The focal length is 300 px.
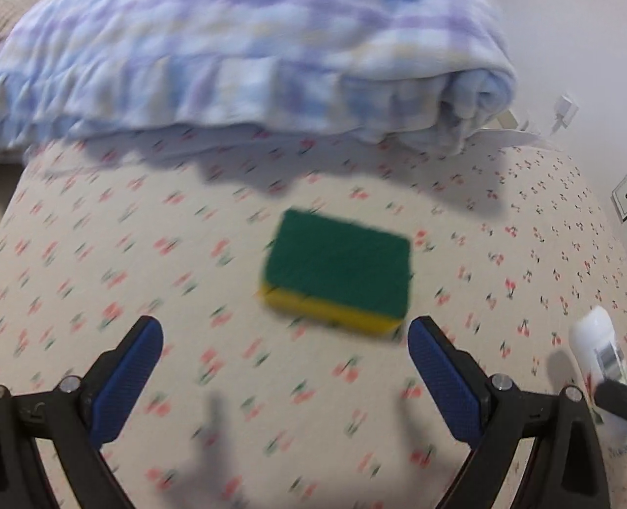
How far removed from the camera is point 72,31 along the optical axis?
0.579 ft

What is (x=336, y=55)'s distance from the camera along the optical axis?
18.8 cm

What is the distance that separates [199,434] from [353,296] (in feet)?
0.386

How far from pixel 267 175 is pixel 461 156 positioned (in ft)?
0.707

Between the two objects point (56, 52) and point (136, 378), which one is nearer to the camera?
point (136, 378)

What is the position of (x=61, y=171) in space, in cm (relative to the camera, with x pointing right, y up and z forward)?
(-25.2, 8.1, 21.7)

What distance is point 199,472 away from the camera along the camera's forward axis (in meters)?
0.127

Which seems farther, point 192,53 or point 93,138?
point 93,138

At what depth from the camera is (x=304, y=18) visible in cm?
17.3

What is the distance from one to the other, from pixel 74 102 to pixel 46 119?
3.54 inches

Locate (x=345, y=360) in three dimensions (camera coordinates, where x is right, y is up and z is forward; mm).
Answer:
(20, -64, 175)

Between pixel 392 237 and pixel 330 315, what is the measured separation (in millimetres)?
64

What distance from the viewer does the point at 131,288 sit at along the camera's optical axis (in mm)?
177

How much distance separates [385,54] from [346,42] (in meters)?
0.030

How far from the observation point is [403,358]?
0.179 m

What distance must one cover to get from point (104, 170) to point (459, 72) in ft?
1.040

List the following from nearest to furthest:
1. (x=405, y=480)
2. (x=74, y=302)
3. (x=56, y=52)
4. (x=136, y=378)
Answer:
(x=136, y=378) < (x=405, y=480) < (x=74, y=302) < (x=56, y=52)

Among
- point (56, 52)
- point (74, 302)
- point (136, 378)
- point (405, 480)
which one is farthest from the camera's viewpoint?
point (56, 52)

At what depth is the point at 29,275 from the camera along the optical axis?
6.41 inches

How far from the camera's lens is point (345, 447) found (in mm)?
146

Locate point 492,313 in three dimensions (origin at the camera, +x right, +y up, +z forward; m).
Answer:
(0.138, -0.046, 0.201)

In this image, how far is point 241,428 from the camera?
145mm

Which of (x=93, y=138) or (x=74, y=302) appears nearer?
(x=74, y=302)
